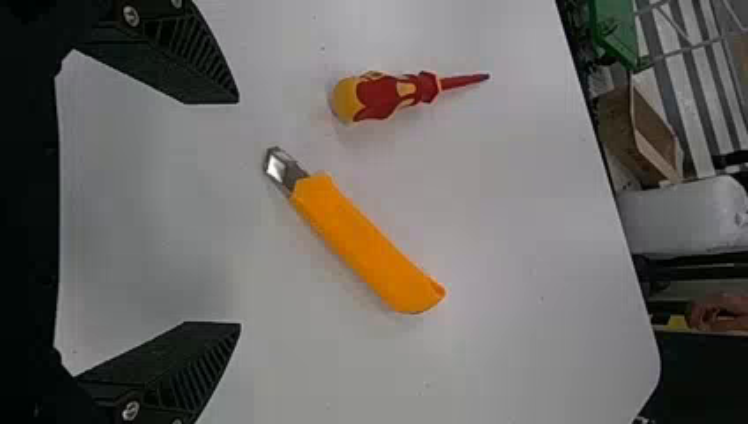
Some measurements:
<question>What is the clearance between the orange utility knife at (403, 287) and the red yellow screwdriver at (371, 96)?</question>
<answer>roughly 37 millimetres</answer>
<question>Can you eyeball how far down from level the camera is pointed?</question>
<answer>roughly 53 degrees</answer>
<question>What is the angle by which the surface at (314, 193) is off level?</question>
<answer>roughly 17 degrees</answer>
